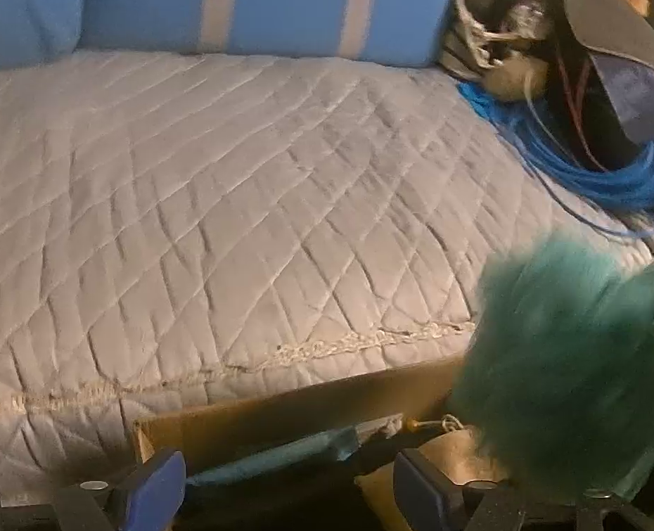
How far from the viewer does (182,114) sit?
22.25 inches

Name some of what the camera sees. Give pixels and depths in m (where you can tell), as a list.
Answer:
- tan cushion (456, 450)
- teal cloth (287, 458): 0.288 m
- pouf (584, 370)
- grey quilted bed (83, 208): 0.403 m
- open cardboard box (266, 416): 0.299 m

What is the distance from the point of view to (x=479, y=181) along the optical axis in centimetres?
59.1

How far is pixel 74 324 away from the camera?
12.63 inches

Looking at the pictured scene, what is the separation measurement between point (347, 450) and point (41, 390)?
0.653 ft

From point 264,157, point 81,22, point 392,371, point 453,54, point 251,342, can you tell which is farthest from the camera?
point 453,54

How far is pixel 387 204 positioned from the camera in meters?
0.508

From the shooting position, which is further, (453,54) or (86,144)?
(453,54)

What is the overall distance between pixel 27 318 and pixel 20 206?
128 millimetres

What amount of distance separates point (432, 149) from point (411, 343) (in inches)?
11.69

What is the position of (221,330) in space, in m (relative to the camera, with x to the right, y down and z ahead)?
(-0.072, 0.044, 0.353)

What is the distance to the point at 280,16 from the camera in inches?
27.42

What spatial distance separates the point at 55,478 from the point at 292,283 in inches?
8.88

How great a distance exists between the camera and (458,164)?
60.9 cm

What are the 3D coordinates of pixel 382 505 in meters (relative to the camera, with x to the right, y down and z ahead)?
(0.032, 0.129, 0.263)

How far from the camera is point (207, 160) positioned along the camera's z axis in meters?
0.501

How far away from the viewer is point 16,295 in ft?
1.058

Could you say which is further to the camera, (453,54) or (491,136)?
(453,54)
